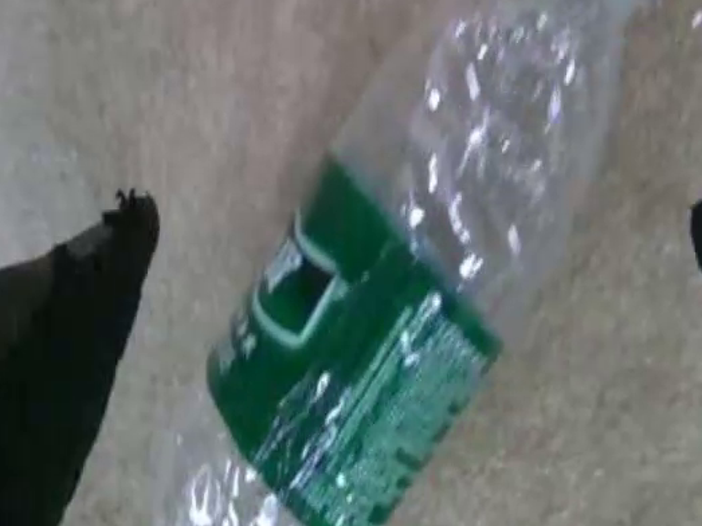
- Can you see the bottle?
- Yep.
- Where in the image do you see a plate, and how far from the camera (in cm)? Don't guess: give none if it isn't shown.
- none
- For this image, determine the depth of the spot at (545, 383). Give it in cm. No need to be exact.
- Somewhere near 21 centimeters.
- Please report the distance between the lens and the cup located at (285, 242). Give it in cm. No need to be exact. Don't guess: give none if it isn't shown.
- none
